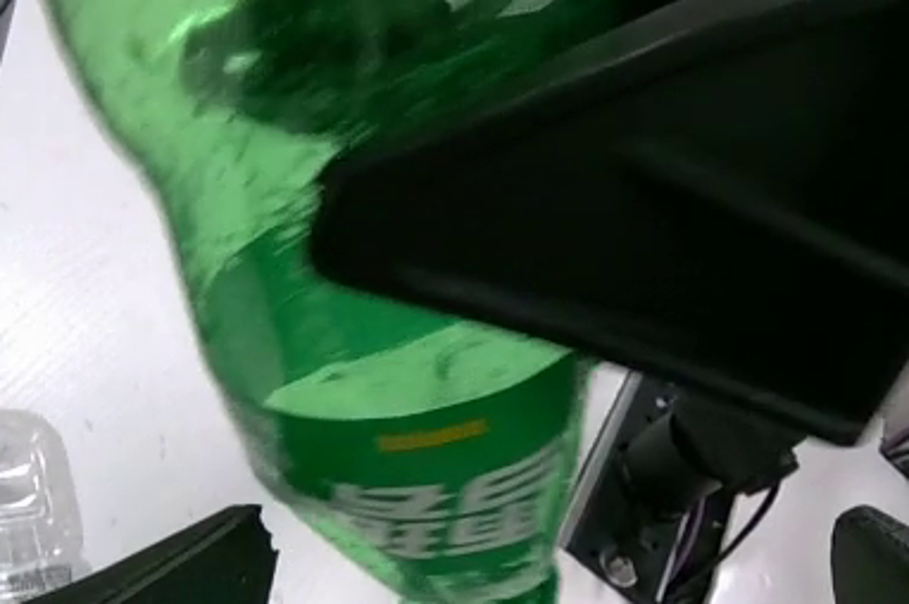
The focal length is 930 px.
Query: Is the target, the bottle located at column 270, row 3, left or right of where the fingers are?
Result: For the bottle located at column 270, row 3, it's left.
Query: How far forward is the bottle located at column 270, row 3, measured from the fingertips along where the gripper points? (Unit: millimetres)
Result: Roughly 14 millimetres.
